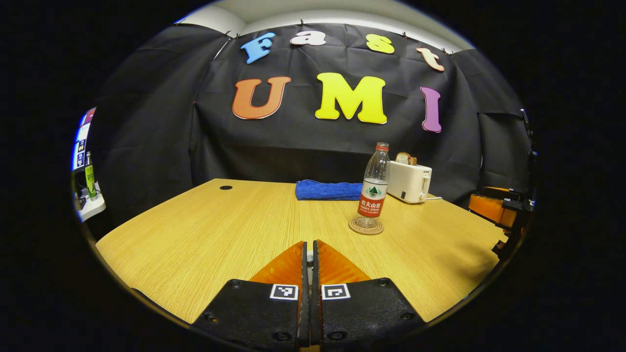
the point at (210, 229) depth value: 249 mm
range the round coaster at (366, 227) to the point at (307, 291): 286 mm
